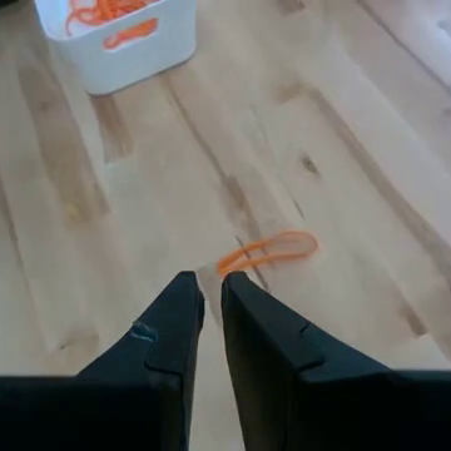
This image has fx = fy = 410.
1. What does the arm have to do, in the gripper's frame, to bring its fingertips to the white basket at column 113, row 68?
(A) left: 7 cm, down: 6 cm, forward: 32 cm (B) right: 7 cm, down: 6 cm, forward: 32 cm (C) left: 7 cm, up: 6 cm, forward: 32 cm (D) right: 7 cm, up: 6 cm, forward: 32 cm
(C)
